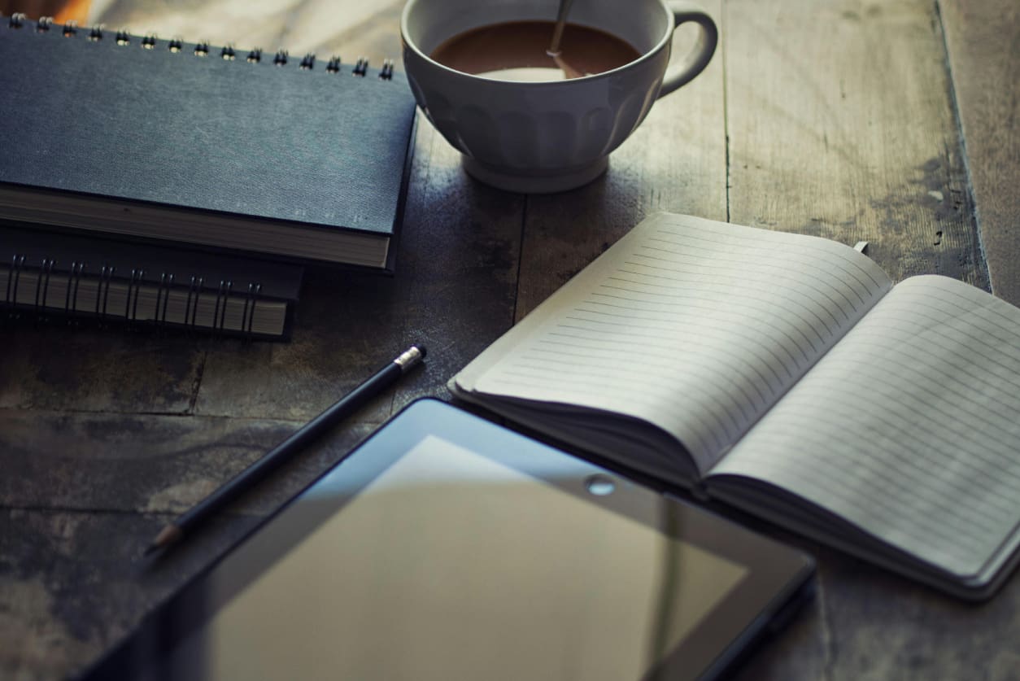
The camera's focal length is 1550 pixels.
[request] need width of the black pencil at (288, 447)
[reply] 0.006 m
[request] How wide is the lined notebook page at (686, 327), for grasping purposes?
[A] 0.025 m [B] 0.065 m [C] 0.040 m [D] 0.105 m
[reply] D
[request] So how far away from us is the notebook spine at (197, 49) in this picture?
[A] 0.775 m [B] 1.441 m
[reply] A
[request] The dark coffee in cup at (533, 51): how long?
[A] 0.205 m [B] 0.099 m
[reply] B
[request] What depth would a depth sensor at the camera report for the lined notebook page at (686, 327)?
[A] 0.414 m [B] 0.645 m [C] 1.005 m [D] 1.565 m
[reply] B
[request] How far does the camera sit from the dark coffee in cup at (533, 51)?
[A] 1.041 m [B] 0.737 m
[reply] B
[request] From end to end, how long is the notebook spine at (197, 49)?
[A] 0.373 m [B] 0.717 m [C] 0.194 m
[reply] C
